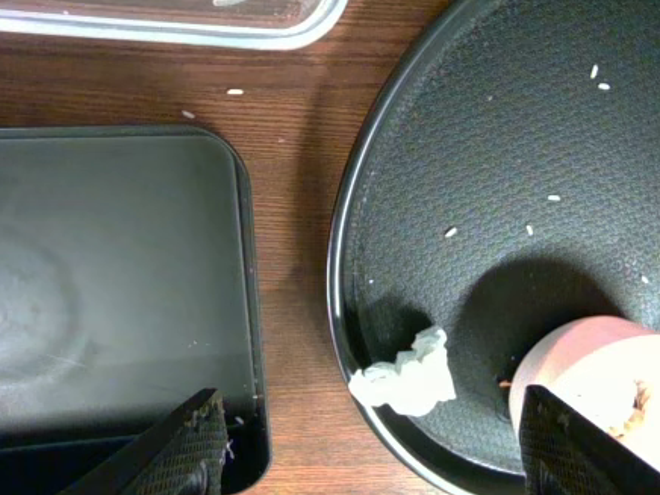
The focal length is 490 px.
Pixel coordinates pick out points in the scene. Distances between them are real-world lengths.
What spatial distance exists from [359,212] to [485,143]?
7.2 cm

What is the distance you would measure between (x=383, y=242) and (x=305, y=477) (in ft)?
0.530

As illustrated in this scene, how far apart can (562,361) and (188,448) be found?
0.739 feet

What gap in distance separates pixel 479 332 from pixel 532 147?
108 mm

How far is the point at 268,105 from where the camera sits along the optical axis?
0.763 feet

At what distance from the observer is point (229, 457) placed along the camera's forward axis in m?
0.272

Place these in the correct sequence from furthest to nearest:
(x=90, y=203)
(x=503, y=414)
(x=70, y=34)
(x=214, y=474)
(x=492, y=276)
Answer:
(x=503, y=414), (x=492, y=276), (x=90, y=203), (x=70, y=34), (x=214, y=474)

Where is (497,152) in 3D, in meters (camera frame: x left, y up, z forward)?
(-0.085, 0.049, 0.243)

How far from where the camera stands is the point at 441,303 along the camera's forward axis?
27.1cm

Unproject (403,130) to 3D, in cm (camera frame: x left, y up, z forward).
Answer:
(-3.6, 5.7, 23.6)

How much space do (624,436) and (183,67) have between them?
1.054 ft

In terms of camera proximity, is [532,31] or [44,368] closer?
[532,31]

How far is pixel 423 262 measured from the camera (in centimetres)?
26.2

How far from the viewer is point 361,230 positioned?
253 millimetres

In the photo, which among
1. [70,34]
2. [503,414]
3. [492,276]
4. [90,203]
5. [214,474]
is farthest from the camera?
[503,414]

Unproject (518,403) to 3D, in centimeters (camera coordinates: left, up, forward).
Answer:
(-10.6, -8.7, 26.7)

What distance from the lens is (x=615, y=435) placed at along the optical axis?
0.283 meters

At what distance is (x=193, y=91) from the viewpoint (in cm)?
22.9

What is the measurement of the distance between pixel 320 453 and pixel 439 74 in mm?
229

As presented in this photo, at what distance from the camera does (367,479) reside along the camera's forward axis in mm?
315

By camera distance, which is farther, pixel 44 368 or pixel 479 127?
pixel 44 368

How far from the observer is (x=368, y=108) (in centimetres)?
23.6
